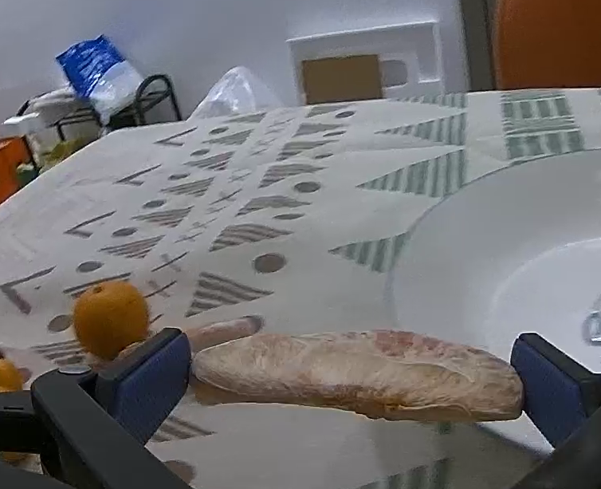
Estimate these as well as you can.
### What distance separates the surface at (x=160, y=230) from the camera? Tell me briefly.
Roughly 402 mm.

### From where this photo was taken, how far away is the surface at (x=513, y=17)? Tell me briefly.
611 mm.

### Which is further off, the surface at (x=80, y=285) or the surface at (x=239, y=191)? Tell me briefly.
Looks like the surface at (x=239, y=191).

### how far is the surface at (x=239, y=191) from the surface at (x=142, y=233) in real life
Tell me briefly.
Straight line: 77 mm.

